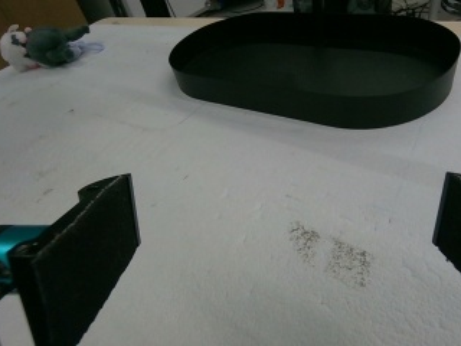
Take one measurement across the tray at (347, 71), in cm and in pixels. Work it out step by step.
Physical size ≈ 28.3 cm
Opposite edges: (173, 67), (454, 73)
Apparent size = √((454 − 173)² + (73 − 67)²) = 281 px
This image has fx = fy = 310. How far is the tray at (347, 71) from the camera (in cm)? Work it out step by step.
Depth = focal length × physical size ÷ apparent size = 310 × 28.3 ÷ 281 = 31.2 cm
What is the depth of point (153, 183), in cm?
24.9
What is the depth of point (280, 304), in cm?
16.1
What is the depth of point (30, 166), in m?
0.30
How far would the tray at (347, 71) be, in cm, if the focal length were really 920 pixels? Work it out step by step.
Depth = focal length × physical size ÷ apparent size = 920 × 28.3 ÷ 281 = 92.7 cm
